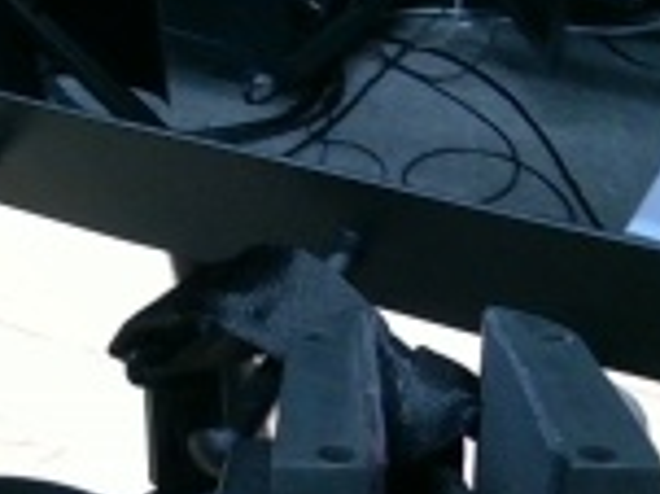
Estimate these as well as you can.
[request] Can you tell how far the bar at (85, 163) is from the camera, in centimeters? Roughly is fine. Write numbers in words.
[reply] fifteen centimetres
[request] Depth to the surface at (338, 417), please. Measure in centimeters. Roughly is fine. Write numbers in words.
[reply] eight centimetres
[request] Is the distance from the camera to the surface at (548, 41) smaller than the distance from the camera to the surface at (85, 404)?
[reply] nope
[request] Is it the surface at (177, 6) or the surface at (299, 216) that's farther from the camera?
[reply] the surface at (177, 6)
